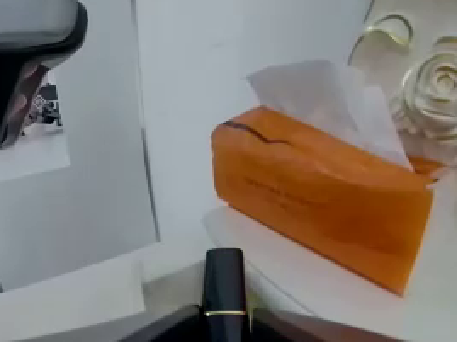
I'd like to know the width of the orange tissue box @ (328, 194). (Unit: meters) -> Approximately 0.066 m.
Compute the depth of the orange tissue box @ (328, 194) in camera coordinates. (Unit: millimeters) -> Approximately 127 mm.
